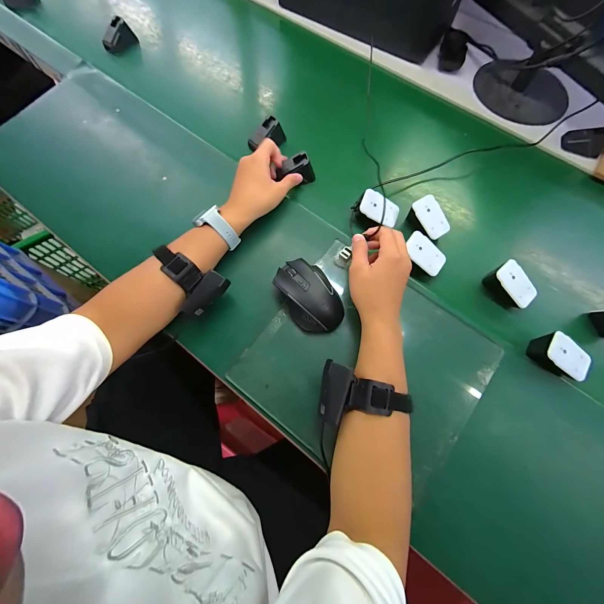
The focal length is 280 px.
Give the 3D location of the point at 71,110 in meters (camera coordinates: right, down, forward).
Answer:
(-0.454, -0.380, 0.570)

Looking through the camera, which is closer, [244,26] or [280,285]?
[280,285]

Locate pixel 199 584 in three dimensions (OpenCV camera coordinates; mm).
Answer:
(-91, 255, 264)

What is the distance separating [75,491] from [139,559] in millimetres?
87

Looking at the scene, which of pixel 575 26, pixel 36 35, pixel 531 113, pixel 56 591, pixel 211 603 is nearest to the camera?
pixel 56 591

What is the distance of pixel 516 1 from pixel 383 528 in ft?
2.909

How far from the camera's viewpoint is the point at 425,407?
0.388m

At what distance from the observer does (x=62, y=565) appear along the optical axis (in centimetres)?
23.6

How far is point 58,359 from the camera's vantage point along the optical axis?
0.297 m

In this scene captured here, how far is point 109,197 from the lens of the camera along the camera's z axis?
0.523 meters

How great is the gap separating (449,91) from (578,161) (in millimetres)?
285

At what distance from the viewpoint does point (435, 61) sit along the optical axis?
0.605 m

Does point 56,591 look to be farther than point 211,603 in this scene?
No

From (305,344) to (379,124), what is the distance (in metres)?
0.474

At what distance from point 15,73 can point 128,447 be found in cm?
154.1

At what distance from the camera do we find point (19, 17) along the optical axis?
68.7cm

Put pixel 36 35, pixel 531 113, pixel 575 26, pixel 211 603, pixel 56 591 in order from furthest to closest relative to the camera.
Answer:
pixel 36 35 → pixel 531 113 → pixel 575 26 → pixel 211 603 → pixel 56 591

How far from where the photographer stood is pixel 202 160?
54.0 centimetres

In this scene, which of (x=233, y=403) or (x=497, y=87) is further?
(x=233, y=403)

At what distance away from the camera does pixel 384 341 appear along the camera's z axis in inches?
13.44

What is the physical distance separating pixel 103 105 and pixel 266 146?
38.6 cm

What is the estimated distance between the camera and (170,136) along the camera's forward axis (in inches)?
21.92

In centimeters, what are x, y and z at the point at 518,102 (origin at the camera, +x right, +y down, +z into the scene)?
(44.2, -40.6, 55.3)
